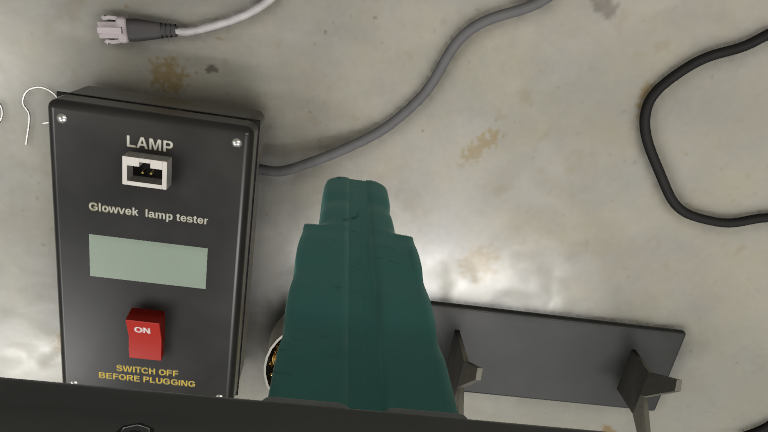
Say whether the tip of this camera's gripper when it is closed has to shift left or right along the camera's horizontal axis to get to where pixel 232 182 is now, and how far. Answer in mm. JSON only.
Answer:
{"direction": "left", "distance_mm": 57}

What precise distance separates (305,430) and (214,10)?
24.8cm

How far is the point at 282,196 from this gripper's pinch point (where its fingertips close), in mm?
113

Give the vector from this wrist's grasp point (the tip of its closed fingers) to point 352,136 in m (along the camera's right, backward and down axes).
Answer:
(-0.005, -0.094, -0.039)

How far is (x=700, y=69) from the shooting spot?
29.7 centimetres

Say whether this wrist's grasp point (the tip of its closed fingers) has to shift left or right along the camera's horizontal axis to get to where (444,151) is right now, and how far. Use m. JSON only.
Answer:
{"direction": "right", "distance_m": 0.043}

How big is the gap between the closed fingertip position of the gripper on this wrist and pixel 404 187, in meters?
0.109

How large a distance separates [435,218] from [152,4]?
176 mm

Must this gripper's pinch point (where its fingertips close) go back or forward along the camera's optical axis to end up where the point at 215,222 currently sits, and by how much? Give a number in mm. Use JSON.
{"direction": "forward", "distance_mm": 63}

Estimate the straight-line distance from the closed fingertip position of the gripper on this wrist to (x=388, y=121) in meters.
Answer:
0.099

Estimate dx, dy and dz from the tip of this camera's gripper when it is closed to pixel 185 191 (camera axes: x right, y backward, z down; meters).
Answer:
(-0.079, -0.057, -0.009)

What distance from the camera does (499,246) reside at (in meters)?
0.330

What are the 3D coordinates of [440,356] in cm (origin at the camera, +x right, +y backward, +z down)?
(1.1, -11.1, 2.7)

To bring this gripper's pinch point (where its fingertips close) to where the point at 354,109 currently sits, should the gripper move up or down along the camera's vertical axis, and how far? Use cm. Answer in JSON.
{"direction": "up", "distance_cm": 5.2}

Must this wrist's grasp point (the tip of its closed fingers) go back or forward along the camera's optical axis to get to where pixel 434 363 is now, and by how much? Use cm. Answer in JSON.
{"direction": "back", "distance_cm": 10.0}

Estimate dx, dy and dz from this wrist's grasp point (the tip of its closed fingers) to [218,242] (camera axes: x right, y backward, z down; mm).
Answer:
(-67, -67, 14)

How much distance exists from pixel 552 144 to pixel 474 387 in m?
0.156

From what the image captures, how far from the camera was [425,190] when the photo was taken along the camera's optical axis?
1.033ft

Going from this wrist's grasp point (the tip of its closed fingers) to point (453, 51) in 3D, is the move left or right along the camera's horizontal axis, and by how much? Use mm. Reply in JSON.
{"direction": "right", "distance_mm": 45}

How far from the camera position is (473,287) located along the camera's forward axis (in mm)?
339
